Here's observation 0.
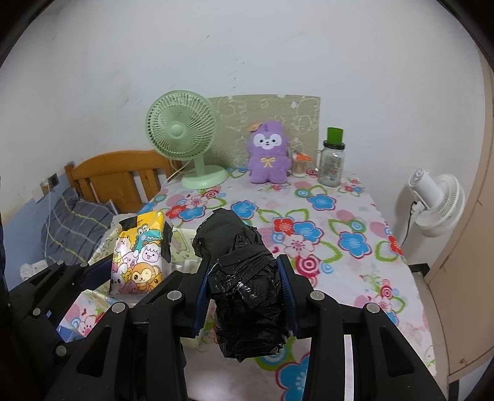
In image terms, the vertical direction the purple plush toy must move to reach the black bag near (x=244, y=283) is down.
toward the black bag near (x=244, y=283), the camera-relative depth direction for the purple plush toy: closer
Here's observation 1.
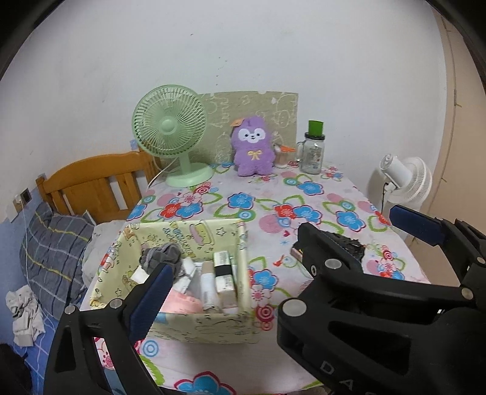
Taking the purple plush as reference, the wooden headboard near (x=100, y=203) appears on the left side in the photo.
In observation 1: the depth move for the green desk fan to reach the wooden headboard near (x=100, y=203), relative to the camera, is farther
